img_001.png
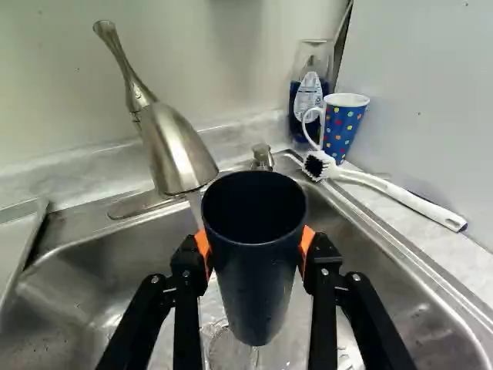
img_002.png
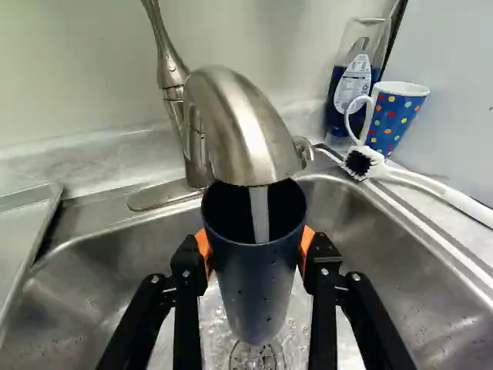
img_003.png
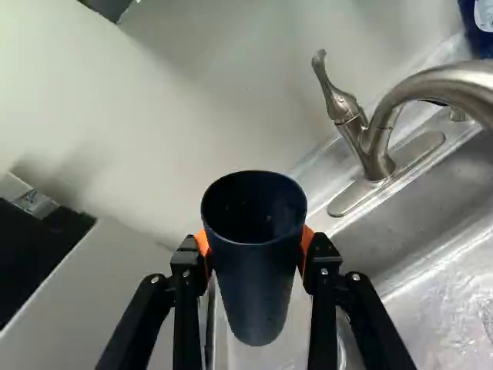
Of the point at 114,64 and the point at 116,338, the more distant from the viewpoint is the point at 114,64.
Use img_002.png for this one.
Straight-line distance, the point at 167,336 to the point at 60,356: 15.7 cm.
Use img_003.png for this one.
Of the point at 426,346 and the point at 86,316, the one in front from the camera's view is the point at 86,316.
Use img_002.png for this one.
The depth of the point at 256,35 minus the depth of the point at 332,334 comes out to 24.0 cm.
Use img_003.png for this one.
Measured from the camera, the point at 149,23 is 31.1 cm away.
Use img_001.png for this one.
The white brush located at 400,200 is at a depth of 35.0 cm.
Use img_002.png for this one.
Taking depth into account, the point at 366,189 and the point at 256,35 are 34.6 cm apart.
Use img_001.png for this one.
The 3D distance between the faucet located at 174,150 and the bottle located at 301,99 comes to 38.2 cm.
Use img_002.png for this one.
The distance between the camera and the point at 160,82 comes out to 23.7 cm.
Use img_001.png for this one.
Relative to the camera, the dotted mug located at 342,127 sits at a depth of 38.6 cm.
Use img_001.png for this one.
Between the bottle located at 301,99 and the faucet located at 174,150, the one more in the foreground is the faucet.
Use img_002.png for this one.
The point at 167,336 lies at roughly 34.2 cm from the camera.
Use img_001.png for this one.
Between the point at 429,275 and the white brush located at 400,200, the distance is 14.3 cm.
